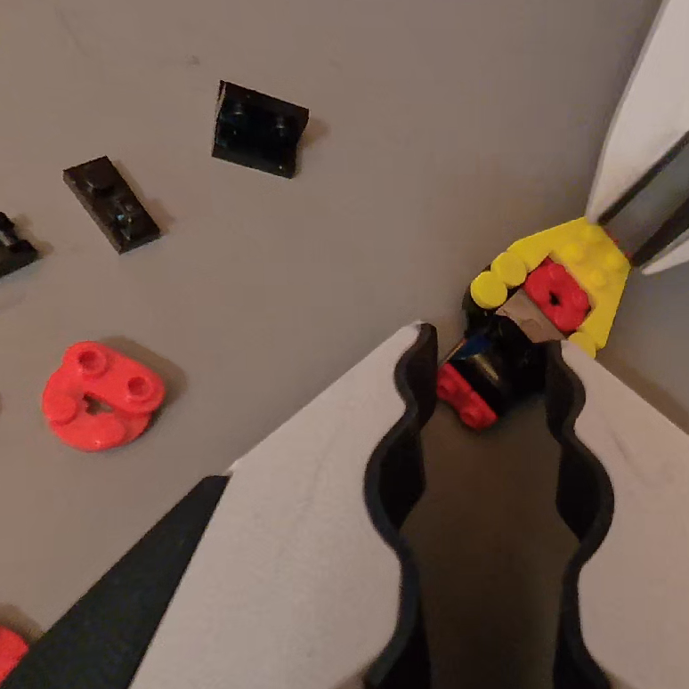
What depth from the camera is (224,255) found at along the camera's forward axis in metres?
0.150

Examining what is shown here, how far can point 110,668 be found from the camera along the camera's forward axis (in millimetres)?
75

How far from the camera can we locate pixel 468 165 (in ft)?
0.586

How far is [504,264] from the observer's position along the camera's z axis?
0.155 metres

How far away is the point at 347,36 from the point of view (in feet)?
0.585

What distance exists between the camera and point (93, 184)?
0.141 meters

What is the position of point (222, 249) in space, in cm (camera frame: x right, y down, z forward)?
(-2.0, -1.7, 15.0)

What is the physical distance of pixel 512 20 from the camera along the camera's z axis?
0.201 meters

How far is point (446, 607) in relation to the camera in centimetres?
13.9

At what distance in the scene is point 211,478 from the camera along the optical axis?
0.329 feet
